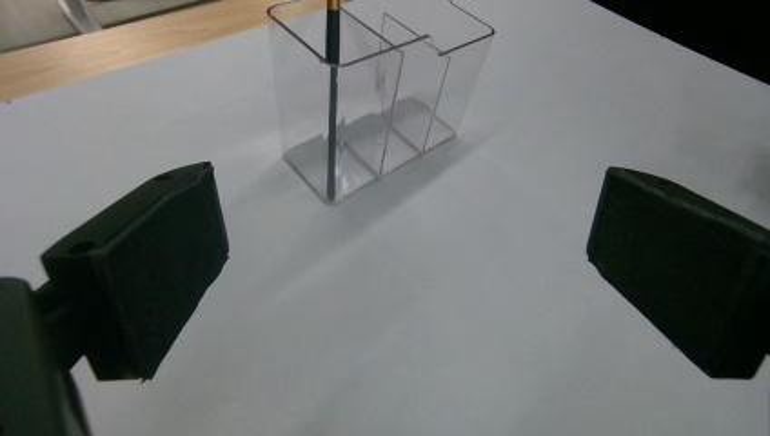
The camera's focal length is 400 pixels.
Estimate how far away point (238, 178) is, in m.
0.26
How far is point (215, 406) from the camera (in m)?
0.18
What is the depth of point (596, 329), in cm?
22.5
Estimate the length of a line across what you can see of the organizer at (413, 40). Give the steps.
Actual size ≈ 13.0 cm
Edge pixels: (276, 100), (467, 100)
Apparent size = 467 - 276 = 191 px
